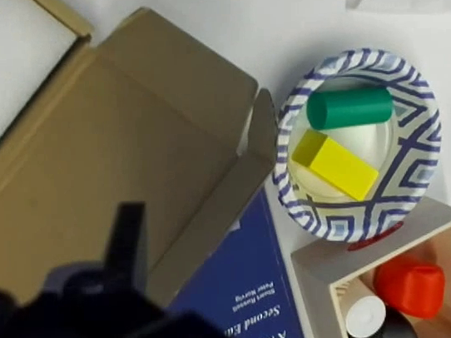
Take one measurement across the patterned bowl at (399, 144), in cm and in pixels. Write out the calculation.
Real span ≈ 15.2 cm
Edge pixels: (347, 241), (370, 49)
Span in pixels = sqrt((370 - 347)^2 + (241 - 49)^2) = 193 px
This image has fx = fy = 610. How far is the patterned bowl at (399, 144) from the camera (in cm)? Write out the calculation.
Depth = focal length * real span / span in pixels = 610 * 15.2 / 193 = 48.0 cm
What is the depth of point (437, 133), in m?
0.496
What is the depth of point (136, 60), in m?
0.393
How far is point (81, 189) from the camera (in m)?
0.393
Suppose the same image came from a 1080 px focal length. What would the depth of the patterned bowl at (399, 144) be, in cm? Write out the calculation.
Depth = focal length * real span / span in pixels = 1080 * 15.2 / 193 = 85.1 cm
